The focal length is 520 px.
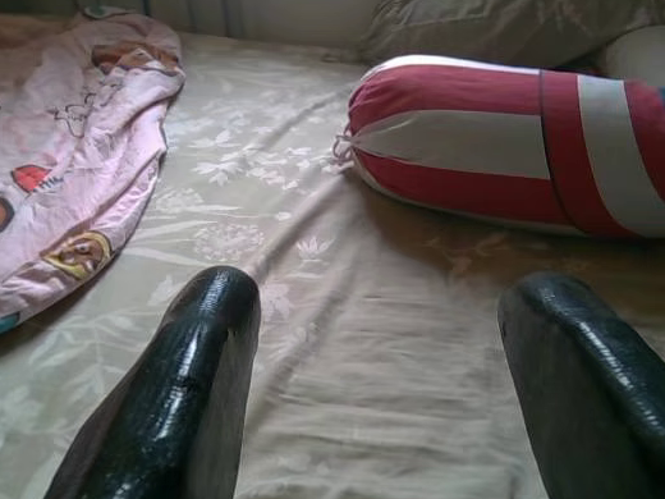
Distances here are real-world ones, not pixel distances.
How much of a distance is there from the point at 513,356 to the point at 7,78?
3.533 ft

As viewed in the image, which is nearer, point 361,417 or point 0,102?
point 361,417

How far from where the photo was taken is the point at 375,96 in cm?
69.5

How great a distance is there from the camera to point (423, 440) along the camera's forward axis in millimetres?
444

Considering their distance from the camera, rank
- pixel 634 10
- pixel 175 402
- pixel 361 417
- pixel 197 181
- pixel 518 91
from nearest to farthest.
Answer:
1. pixel 175 402
2. pixel 361 417
3. pixel 518 91
4. pixel 197 181
5. pixel 634 10

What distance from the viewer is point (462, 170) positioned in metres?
0.66

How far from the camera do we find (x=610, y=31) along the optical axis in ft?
3.52

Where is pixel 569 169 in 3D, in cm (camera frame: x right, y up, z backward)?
(29.1, 9.7, -62.3)

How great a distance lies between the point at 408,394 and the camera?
48.6 cm

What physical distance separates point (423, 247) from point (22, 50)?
87.3 cm

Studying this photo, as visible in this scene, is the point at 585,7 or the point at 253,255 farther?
the point at 585,7

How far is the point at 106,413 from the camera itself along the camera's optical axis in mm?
63

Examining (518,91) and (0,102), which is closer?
(518,91)

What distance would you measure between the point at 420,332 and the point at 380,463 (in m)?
0.17

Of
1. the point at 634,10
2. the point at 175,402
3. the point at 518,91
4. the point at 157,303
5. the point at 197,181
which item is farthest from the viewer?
the point at 634,10

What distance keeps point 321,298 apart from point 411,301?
0.10m

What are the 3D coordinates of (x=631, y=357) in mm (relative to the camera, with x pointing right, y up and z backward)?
(40, -14, -66)

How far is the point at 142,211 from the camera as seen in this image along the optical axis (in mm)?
679

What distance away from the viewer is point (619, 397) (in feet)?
0.20

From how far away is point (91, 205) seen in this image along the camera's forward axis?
637mm

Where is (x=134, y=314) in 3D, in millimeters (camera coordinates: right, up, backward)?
(-206, -68, -536)

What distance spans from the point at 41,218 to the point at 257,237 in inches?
10.04

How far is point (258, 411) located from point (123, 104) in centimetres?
60.2
